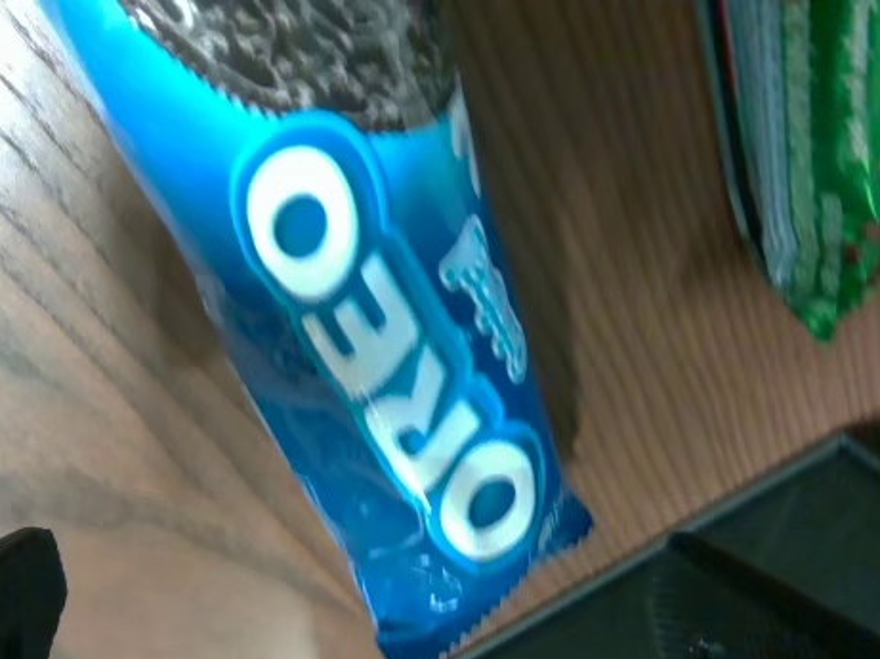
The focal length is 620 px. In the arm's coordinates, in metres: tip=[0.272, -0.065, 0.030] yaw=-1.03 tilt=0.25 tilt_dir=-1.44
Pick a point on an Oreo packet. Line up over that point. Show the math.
Oreo packet: pixel (281, 106)
Going straight down, the gripper lands at: (331, 509)
Error right in the image ~ -0.006 m
Error up in the image ~ 0.067 m
Image right, in the arm's axes = (cos(yaw), sin(yaw)) = (cos(-1.03), sin(-1.03)) = (0.515, -0.857)
Image up, in the arm's axes = (-sin(yaw), cos(yaw)) = (0.857, 0.515)
Move = error right * image right + error up * image up = -0.006 * (0.515, -0.857) + 0.067 * (0.857, 0.515) = (0.054, 0.040) m
Target = tip + move = (0.272, -0.065) + (0.054, 0.040) = (0.326, -0.025) m
Distance to move = sqrt(0.054**2 + 0.040**2) = 0.067 m
Lined up already (within 0.02 m)? 0.067 >= 0.02, so no
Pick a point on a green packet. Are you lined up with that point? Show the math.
Green packet: pixel (833, 67)
Going straight down, the gripper lands at: (331, 509)
Error right in the image ~ 0.078 m
Error up in the image ~ 0.066 m
Image right, in the arm's axes = (cos(yaw), sin(yaw)) = (cos(-1.03), sin(-1.03)) = (0.515, -0.857)
Image up, in the arm's axes = (-sin(yaw), cos(yaw)) = (0.857, 0.515)
Move = error right * image right + error up * image up = 0.078 * (0.515, -0.857) + 0.066 * (0.857, 0.515) = (0.097, -0.033) m
Target = tip + move = (0.272, -0.065) + (0.097, -0.033) = (0.369, -0.098) m
Distance to move = sqrt(0.097**2 + (-0.033)**2) = 0.102 m
Lined up (within 0.02 m)? 0.102 >= 0.02, so no
